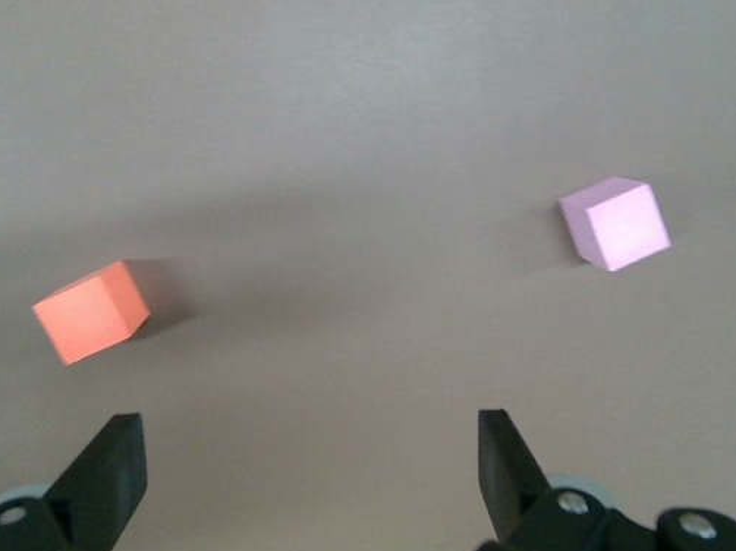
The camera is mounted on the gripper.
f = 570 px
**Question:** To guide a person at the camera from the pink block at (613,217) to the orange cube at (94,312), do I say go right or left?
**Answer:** left

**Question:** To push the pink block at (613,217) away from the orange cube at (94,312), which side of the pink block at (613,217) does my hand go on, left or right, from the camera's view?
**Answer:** left

